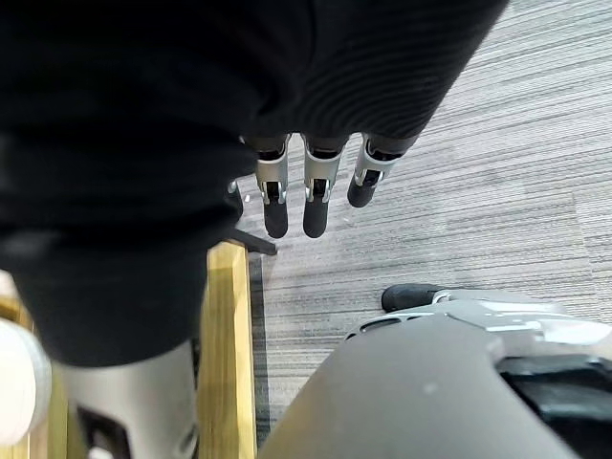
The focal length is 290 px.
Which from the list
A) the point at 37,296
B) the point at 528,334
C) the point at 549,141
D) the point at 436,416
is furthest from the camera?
the point at 549,141

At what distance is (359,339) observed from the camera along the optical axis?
12.1cm

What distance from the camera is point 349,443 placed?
0.066 metres

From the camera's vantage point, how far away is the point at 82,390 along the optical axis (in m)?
0.052

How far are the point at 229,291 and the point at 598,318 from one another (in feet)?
1.936

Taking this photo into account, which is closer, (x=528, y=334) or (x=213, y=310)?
(x=528, y=334)

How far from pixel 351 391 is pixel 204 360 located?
515mm

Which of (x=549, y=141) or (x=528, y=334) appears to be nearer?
(x=528, y=334)

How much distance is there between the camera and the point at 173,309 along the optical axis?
55mm

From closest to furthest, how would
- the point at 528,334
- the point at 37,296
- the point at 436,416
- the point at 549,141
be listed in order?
the point at 37,296 < the point at 436,416 < the point at 528,334 < the point at 549,141

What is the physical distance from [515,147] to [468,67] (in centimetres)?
18.1

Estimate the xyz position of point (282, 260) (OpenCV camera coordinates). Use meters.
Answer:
(-0.033, 0.041, 0.618)

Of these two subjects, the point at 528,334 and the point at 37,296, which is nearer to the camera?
the point at 37,296

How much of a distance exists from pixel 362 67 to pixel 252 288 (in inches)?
23.62

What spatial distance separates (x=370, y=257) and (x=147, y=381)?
524 mm

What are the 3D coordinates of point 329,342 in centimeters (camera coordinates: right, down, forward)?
(6.1, 19.7, 55.8)

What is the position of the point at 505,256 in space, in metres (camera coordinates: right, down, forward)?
(0.341, 0.025, 0.470)

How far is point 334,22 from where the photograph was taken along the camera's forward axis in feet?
0.166

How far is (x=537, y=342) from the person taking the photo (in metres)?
0.119

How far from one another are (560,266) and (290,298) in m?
0.461

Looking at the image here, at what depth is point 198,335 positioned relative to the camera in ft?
0.219

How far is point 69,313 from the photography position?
0.154 feet

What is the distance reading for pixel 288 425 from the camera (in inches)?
3.42
